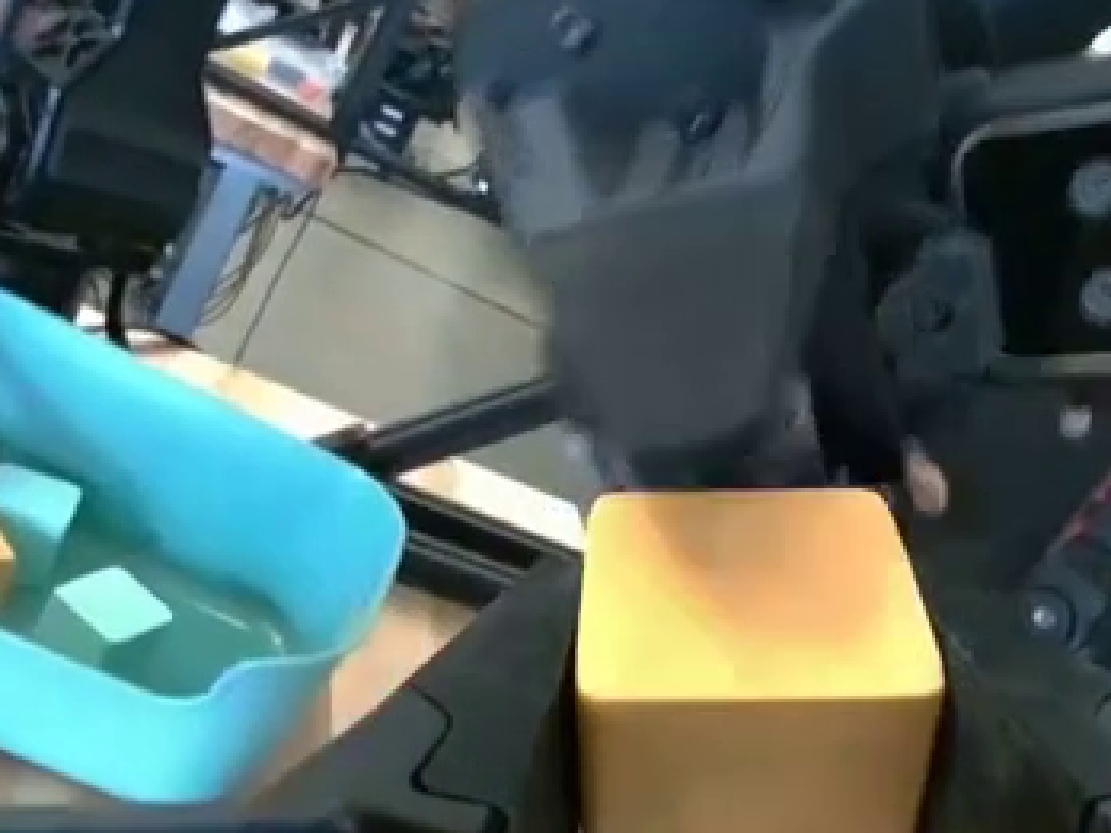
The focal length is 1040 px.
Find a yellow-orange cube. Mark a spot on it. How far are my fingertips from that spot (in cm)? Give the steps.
Where the fingertips would meet: at (734, 610), depth ~ 11.0 cm
Yellow-orange cube: at (758, 690), depth ~ 8.0 cm
Forward = object depth - fingertip depth = 8.0 - 11.0 = -3.0 cm
Right of the fingertips ~ -0.1 cm
Down from the fingertips ~ 0.1 cm
Distance = sqrt(forward**2 + right**2 + down**2) = sqrt((-3.0)**2 + (-0.1)**2 + 0.1**2) = 3.0 cm
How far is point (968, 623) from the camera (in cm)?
8.8
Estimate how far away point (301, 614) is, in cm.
43.0
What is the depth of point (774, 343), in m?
0.09
